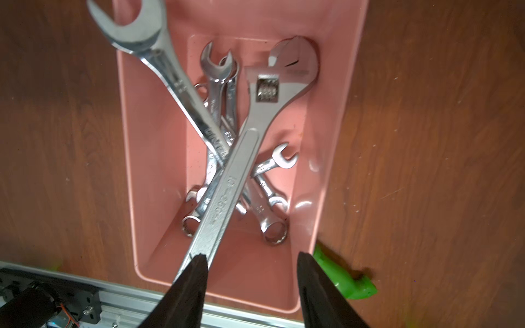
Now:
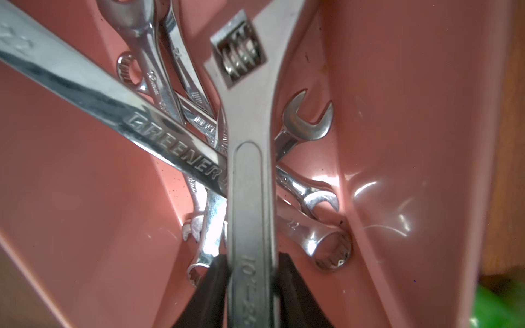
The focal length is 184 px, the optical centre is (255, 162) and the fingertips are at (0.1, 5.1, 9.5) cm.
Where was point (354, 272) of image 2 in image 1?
[284, 249]
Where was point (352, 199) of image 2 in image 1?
[294, 207]
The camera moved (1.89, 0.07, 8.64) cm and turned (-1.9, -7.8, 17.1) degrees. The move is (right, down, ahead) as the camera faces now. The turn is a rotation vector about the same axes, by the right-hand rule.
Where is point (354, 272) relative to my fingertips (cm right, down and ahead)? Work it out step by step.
In image 1: (284, 249)
Lens distortion: small
Corrected for the turn = (284, 249) rotated by (1.9, 7.8, -17.1) degrees = (334, 229)
Disparity in y = 229 - 272 = -43 px
Pixels from centre = 229 - 162 = 67 px
Depth = (focal length · move down - pixels from centre · move ahead) / disparity = (184 · 0.07 - 67 · 8.64) / (-43) = (12.88 - 578.88) / (-43) = -566 / (-43) = 13.2 cm
Right of the camera ≈ 7.1 cm
Down from the camera ≈ 7.4 cm
From the fingertips = (right, down, depth) - fingertips = (7.1, 7.4, 13.2) - (0.1, 5.1, 9.5) = (7.0, 2.3, 3.7) cm
If I closed now, would that point be between the fingertips? no
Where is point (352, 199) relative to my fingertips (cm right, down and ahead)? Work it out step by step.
In image 1: (294, 207)
Lens distortion: small, but non-square pixels can throw off triangulation
Depth ≈ 12.2 cm
Right of the camera ≈ 6.4 cm
Down from the camera ≈ 2.3 cm
From the fingertips = (right, down, depth) - fingertips = (6.4, 2.3, 12.2) - (0.1, 5.1, 9.5) = (6.3, -2.8, 2.7) cm
If I closed now, would that point be between the fingertips? no
